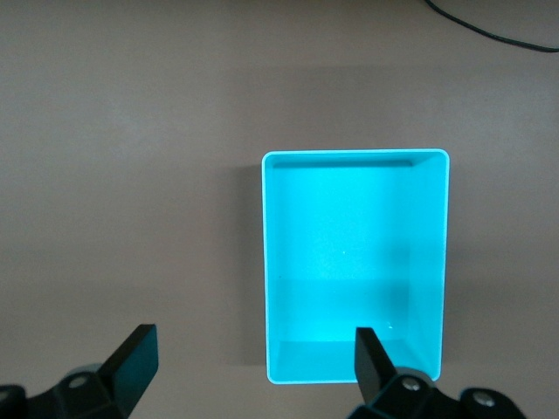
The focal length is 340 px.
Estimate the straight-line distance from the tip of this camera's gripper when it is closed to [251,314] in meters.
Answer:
0.414

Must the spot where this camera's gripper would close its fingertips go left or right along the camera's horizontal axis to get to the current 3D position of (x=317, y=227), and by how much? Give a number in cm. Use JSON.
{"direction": "right", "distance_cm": 6.8}

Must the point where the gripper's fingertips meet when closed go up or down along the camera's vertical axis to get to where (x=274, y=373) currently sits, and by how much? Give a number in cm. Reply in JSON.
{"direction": "down", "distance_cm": 17.0}

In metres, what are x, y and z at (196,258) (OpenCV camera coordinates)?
(-0.138, 0.078, 0.551)

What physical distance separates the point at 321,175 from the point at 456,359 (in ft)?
1.259

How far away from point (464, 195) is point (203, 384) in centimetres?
53.4

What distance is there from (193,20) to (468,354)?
0.698m

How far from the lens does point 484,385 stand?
56.7 cm

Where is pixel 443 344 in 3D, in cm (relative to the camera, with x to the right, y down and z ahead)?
(27.0, 22.3, 56.1)

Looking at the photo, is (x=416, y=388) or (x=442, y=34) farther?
(x=442, y=34)

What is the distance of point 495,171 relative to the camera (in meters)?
0.530

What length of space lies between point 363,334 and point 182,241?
45.3cm

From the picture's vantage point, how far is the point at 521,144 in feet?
1.722

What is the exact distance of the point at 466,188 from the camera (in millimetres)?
533

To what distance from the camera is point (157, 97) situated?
52.3 cm

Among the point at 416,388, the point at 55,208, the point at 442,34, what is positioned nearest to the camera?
the point at 416,388

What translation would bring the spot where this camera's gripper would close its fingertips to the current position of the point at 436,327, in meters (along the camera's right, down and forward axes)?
(0.225, 0.103, 0.302)

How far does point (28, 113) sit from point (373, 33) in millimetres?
551

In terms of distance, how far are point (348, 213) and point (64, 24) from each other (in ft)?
1.728

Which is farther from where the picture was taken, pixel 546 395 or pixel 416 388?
pixel 546 395

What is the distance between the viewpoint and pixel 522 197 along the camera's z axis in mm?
534

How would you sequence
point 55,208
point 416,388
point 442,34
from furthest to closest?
point 55,208, point 442,34, point 416,388

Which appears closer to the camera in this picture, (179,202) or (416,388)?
(416,388)

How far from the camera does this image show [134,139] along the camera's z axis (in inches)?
20.87

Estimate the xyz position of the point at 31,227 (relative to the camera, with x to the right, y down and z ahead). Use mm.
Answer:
(-409, 27, 548)

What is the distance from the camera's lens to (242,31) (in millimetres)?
511

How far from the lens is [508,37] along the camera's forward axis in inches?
19.94
